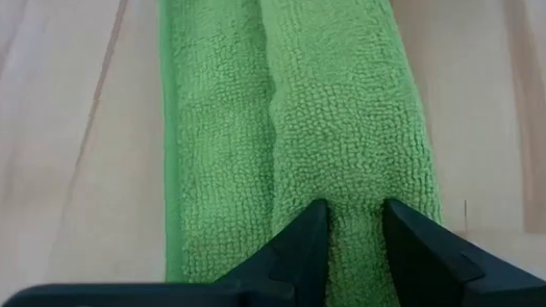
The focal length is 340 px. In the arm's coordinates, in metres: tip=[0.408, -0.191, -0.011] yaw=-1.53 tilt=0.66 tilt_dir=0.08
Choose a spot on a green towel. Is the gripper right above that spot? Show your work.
Green towel: at (297, 102)
Where the gripper would land: (352, 216)
Gap right in the image ≈ -0.018 m
Gap up in the image ≈ 0.037 m
Image right, in the arm's axes = (cos(yaw), sin(yaw)) = (cos(-1.53), sin(-1.53)) = (0.041, -0.999)
Image up, in the arm's axes = (-sin(yaw), cos(yaw)) = (0.999, 0.041)
Move = gap right × image right + gap up × image up = -0.018 × (0.041, -0.999) + 0.037 × (0.999, 0.041) = (0.036, 0.019) m
Goal = tip + move = (0.408, -0.191) + (0.036, 0.019) = (0.444, -0.172) m
Length of the move = √(0.036² + 0.019²) = 0.041 m
Lined up (within 0.02 m)? 0.041 ≥ 0.02, so no
